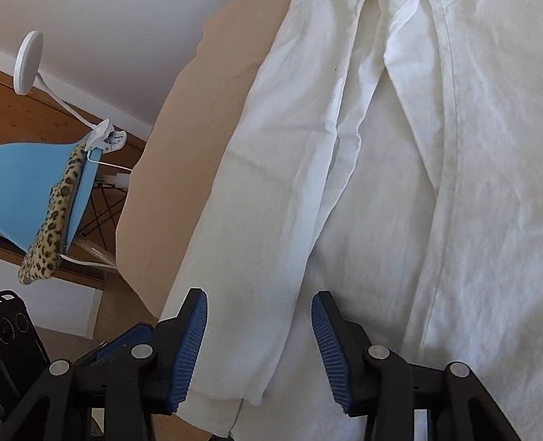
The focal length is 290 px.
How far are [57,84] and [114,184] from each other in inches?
40.37

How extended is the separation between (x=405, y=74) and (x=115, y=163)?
1566mm

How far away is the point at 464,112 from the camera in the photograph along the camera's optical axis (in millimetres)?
96

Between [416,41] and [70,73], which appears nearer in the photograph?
[416,41]

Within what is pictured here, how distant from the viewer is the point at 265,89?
192mm

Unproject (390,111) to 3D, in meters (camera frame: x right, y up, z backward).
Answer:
(0.058, 0.053, -0.123)

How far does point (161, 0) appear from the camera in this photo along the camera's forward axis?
0.575m

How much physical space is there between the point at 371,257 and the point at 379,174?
37 millimetres

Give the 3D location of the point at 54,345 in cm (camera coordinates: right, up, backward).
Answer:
(-122.6, -71.4, -114.9)

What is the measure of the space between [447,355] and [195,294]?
96mm

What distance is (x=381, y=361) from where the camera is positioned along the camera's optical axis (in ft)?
0.227

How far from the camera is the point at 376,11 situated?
0.475 feet

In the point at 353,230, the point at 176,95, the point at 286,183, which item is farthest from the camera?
the point at 176,95

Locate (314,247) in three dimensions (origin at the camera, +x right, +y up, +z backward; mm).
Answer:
(19, -12, -126)

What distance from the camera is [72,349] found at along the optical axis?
48.14 inches

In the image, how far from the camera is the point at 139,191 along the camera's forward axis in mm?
357

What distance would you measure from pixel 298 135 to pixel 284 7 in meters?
0.235

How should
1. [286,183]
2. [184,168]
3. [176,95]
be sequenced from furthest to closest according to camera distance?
[176,95]
[184,168]
[286,183]

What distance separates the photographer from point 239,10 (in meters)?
0.380

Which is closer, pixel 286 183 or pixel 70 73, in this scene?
pixel 286 183

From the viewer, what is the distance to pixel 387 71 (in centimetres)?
13.0

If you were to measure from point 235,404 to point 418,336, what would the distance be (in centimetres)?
10.4

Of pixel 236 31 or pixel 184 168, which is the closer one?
pixel 184 168
